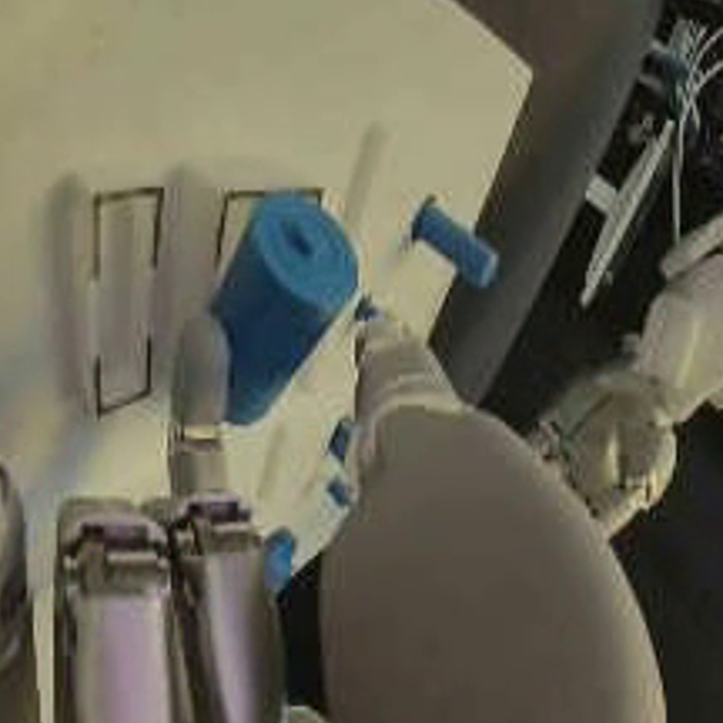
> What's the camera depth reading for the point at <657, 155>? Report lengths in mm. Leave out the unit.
1394
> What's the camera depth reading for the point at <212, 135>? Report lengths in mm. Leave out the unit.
124
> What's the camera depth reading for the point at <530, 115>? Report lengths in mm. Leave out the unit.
321
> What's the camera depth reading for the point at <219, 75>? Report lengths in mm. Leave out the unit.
117
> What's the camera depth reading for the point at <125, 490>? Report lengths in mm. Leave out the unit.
160
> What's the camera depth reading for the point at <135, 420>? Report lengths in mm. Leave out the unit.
150
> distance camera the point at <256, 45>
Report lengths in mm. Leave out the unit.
122
